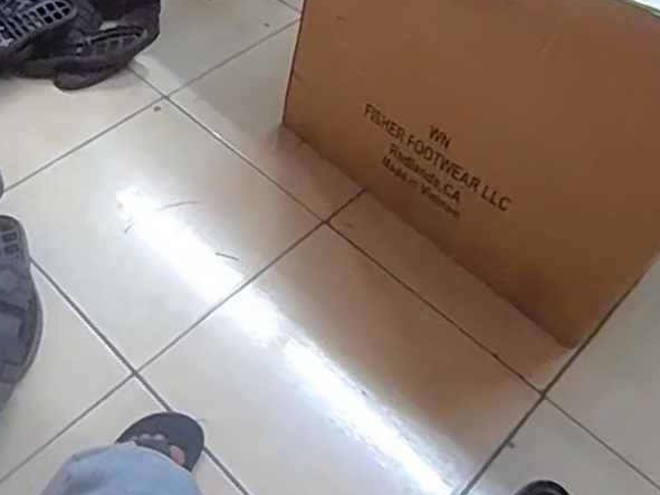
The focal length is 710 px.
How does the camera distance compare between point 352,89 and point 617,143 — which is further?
point 352,89

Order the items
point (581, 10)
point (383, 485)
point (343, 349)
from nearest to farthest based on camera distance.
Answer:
1. point (581, 10)
2. point (383, 485)
3. point (343, 349)

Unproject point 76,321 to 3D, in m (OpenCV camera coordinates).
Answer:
(-0.364, 0.106, 0.989)

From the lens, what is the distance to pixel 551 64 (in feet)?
3.02

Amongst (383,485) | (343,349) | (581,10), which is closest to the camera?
(581,10)

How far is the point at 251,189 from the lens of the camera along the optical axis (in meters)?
1.22

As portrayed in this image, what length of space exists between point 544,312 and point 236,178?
0.52 meters

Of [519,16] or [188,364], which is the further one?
[188,364]

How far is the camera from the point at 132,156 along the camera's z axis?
121.3cm

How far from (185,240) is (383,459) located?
43.6 cm

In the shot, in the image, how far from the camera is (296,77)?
1.22m

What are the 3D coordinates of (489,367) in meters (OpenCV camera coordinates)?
(0.216, 0.164, 1.087)

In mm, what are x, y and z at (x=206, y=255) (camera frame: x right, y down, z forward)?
(-201, 12, 1125)

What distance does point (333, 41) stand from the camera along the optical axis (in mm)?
1100

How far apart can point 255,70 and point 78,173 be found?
1.437 feet

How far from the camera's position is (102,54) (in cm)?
131.2

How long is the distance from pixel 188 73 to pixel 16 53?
0.34 metres

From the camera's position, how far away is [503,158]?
39.96 inches

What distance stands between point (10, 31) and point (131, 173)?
38.0cm

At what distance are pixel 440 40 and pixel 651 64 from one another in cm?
26.1

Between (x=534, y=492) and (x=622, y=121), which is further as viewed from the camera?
(x=534, y=492)

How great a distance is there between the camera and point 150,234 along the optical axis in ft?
3.70

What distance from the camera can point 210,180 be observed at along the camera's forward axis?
121.9cm
